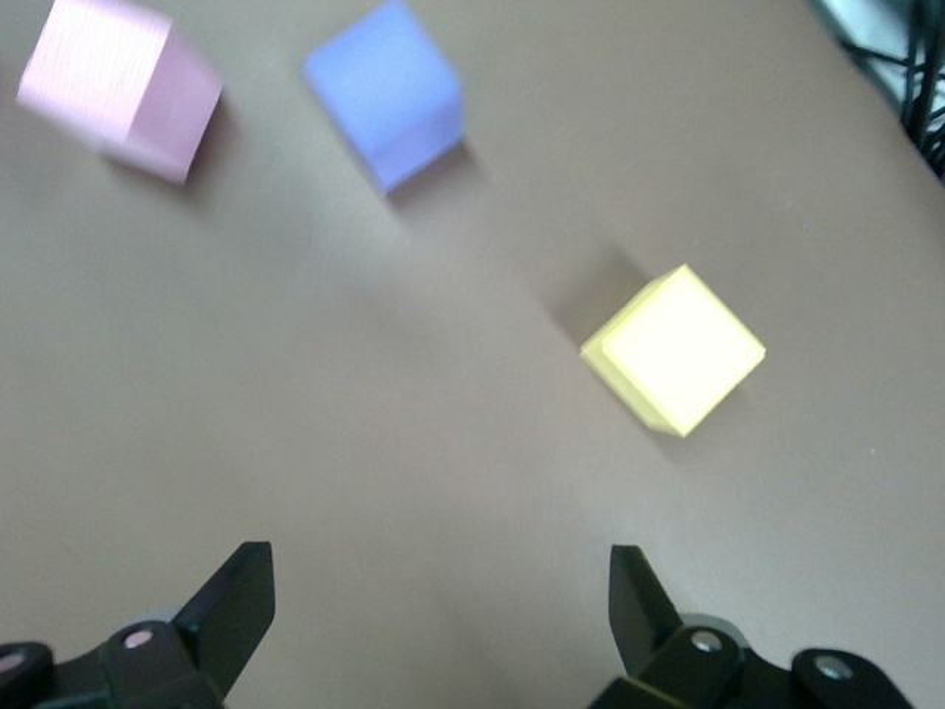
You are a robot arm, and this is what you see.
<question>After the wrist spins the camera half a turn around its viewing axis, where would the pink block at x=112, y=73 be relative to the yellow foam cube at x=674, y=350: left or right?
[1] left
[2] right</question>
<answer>[2] right</answer>
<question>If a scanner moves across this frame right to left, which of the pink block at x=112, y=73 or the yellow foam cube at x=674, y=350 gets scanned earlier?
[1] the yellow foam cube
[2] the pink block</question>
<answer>[1] the yellow foam cube</answer>
